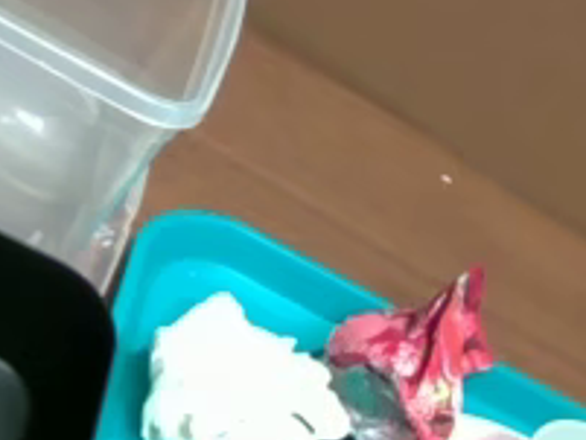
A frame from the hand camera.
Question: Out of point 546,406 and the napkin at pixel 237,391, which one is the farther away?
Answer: Point 546,406, I'd say.

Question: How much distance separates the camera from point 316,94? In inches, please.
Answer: I'd estimate 23.4 in.

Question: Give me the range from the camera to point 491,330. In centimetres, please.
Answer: The depth is 50.6 cm.

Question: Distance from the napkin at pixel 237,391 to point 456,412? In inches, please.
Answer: 3.5 in or so.

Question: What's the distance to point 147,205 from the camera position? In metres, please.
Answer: Roughly 0.411 m.

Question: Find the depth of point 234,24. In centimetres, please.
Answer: About 33.9 cm.

